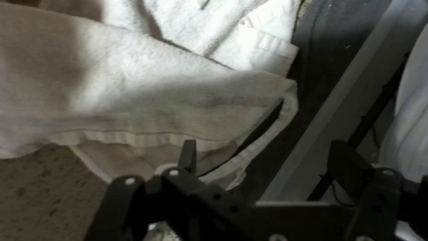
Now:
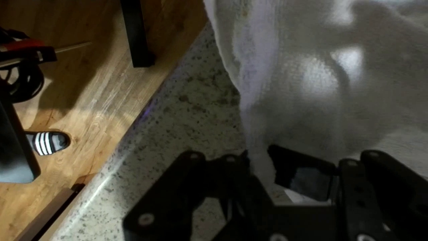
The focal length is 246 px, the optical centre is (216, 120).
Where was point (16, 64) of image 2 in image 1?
out of view
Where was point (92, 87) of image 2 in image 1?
out of view
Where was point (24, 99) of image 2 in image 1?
out of view
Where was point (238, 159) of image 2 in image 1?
on the gripper
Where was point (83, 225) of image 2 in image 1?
out of view
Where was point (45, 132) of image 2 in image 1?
out of view
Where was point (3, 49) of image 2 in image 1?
out of view
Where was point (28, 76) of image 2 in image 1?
out of view
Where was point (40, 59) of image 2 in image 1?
out of view
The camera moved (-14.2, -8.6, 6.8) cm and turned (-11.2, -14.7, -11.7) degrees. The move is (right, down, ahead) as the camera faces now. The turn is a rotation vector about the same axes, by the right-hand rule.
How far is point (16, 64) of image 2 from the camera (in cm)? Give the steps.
Match in image 1: out of view, so can't triangulate
Estimated depth ≈ 34.0 cm
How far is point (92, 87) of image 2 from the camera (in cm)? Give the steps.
Match in image 1: out of view, so can't triangulate
Estimated depth ≈ 121.6 cm
